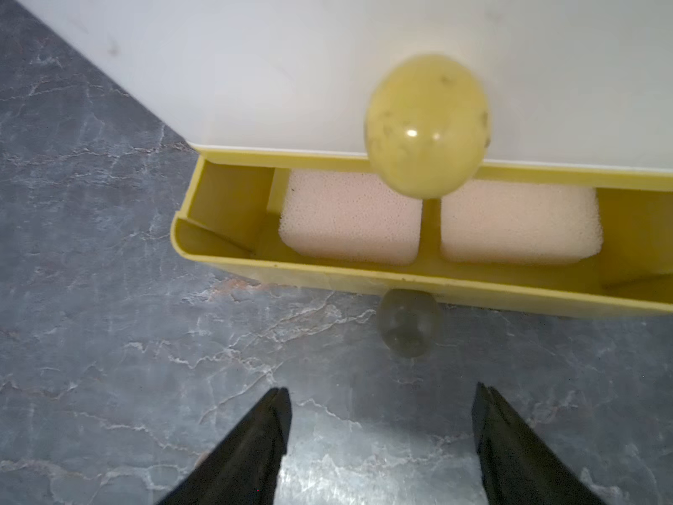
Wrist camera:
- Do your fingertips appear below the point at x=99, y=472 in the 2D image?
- No
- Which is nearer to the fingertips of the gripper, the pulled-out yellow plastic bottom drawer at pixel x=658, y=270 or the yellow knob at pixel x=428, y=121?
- The yellow knob
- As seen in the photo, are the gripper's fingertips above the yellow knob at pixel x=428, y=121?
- No
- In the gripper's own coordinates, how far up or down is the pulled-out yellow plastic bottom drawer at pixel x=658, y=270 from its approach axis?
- Up by 2.9 cm
